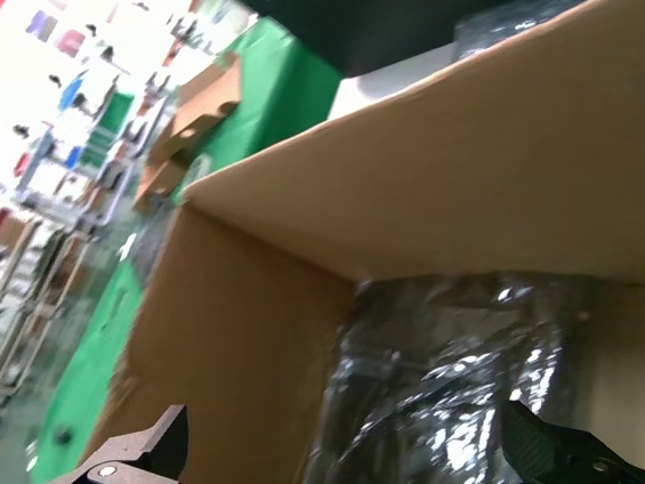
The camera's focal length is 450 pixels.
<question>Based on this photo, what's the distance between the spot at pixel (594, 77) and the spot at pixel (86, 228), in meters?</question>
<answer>It comes to 6.87m.</answer>
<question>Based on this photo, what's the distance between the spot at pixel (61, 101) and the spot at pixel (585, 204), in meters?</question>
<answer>It comes to 7.08m.</answer>
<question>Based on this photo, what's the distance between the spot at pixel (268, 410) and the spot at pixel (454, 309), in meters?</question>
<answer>It comes to 0.14m.</answer>
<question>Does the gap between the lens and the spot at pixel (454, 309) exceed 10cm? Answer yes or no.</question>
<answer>Yes.</answer>
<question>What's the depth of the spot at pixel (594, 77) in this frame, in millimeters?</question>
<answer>It's 102mm away.</answer>
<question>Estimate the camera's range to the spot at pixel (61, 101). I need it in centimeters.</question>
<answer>It's about 595cm away.</answer>
